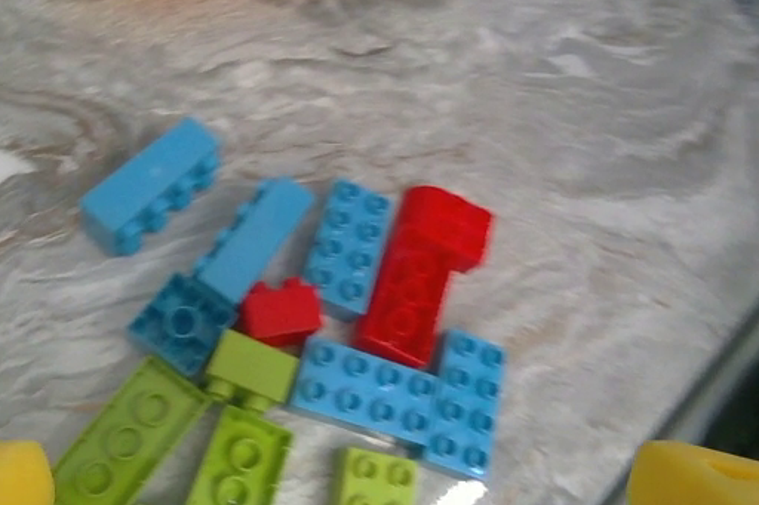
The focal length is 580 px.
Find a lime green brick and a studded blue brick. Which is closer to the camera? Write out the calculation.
Lime green brick: at (113, 456), depth ≈ 21.9 cm
Studded blue brick: at (242, 252), depth ≈ 24.4 cm
Comparison: 21.9 < 24.4
Answer: lime green brick
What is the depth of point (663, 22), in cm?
46.3
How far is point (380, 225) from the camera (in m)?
0.285
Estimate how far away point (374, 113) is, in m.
0.334
